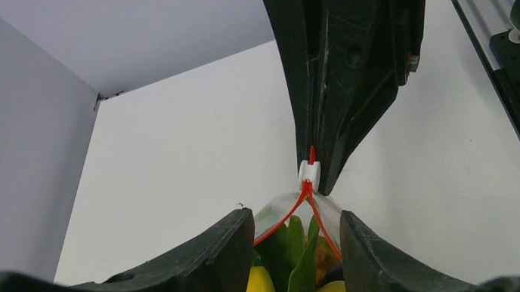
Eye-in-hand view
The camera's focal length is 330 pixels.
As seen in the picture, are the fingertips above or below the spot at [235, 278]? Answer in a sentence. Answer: In the picture, the fingertips are above the spot at [235, 278].
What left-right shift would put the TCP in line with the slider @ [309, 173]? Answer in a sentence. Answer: My estimate is 0.7 cm right.
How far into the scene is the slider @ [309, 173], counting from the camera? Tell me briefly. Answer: 17.2 cm, roughly.
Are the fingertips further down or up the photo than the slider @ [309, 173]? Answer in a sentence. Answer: In the photo, the fingertips appear further down.
